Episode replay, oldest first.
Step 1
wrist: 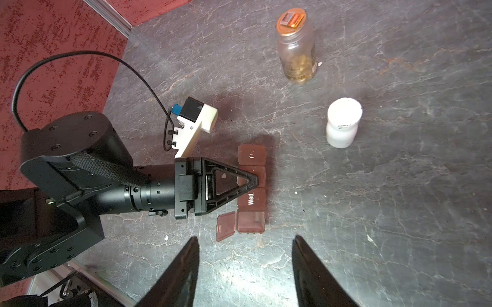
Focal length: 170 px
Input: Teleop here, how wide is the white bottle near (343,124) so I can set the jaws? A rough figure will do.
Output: 32 millimeters.
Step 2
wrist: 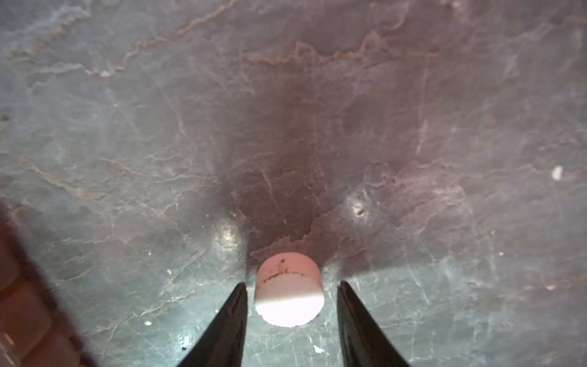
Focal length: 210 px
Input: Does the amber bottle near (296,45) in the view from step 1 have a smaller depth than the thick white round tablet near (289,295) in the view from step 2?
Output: No.
